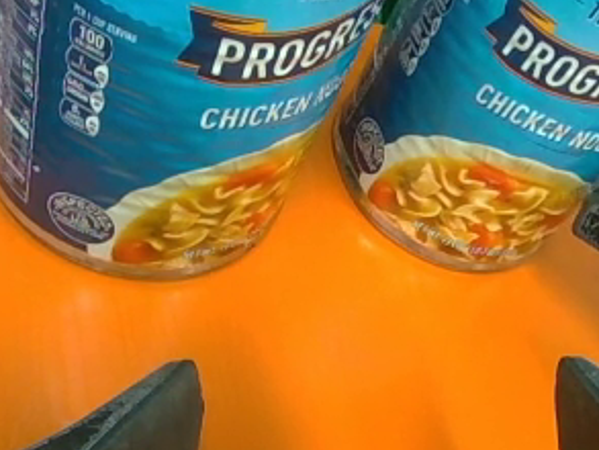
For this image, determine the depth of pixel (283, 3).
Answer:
About 14.6 cm
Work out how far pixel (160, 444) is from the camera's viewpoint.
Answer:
About 12.3 cm
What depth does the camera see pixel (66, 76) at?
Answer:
About 16.4 cm
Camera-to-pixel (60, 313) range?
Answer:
About 20.2 cm
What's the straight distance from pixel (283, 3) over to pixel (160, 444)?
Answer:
About 7.9 cm
